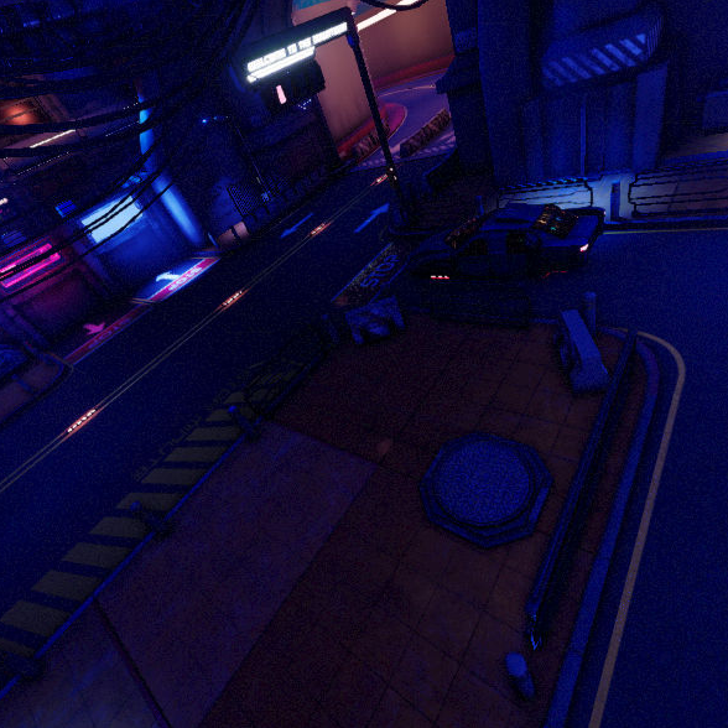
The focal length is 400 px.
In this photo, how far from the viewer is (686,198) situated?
1106cm

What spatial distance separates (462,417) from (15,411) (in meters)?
18.7

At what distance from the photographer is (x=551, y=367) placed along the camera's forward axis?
8251 millimetres

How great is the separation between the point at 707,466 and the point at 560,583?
301 cm

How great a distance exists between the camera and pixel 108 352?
722 inches

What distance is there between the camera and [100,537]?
9.37 meters

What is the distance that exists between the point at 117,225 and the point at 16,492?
56.0 feet

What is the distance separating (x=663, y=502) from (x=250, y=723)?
663 centimetres

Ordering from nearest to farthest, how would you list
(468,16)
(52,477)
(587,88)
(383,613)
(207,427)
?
(383,613)
(207,427)
(52,477)
(587,88)
(468,16)

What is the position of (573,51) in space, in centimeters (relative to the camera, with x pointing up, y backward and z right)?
(984, -1255, 660)

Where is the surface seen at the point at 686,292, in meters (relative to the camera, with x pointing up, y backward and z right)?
(1.55, -8.75, 7.06)

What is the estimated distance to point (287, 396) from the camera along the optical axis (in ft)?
34.6

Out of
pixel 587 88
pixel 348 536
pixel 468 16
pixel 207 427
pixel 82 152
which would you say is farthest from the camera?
pixel 82 152

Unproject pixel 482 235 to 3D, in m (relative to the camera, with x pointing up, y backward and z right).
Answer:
(3.41, -10.60, 3.14)

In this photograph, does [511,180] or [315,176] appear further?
[315,176]

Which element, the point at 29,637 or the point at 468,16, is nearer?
the point at 29,637

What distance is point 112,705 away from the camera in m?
6.22

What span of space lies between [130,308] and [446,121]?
80.9 ft

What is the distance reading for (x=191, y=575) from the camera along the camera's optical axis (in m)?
7.51

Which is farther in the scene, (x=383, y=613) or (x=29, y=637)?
(x=29, y=637)

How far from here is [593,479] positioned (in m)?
6.18

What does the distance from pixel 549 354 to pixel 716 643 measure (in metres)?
5.20

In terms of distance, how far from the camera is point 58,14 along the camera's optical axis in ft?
52.6
